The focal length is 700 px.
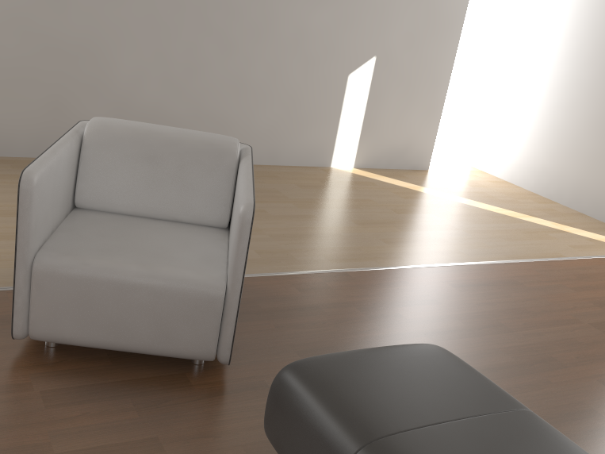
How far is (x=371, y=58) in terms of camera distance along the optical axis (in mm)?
5667

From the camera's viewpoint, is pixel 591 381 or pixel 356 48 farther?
pixel 356 48

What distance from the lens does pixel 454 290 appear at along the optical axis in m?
3.71

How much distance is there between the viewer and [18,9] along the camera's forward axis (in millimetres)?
4270

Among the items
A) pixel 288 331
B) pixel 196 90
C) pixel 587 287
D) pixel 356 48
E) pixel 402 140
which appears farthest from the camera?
pixel 402 140

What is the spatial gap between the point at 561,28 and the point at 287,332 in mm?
4349

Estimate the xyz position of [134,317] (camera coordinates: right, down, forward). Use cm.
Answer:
(-57, 31, 236)

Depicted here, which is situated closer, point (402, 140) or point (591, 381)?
point (591, 381)

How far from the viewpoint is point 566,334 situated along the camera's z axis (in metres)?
3.43

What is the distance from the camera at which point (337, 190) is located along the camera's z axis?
17.0 feet

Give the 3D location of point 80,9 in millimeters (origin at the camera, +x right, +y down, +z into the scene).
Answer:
(-1420, -1392, 4447)

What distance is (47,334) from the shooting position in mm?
2364

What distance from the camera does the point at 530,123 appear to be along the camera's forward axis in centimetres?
629

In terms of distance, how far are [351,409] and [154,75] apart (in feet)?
11.7

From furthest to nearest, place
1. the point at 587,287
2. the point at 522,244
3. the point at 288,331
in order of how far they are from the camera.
the point at 522,244
the point at 587,287
the point at 288,331

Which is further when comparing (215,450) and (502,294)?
(502,294)

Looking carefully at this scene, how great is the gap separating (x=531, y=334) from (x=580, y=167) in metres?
2.96

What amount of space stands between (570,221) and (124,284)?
4.19m

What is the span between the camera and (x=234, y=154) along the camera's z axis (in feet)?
9.47

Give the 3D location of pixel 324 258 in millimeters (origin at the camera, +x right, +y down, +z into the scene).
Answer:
(120, 170, 3818)

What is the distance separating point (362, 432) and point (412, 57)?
4.59m

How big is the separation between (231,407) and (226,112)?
3.23 meters

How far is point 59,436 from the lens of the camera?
2044 mm
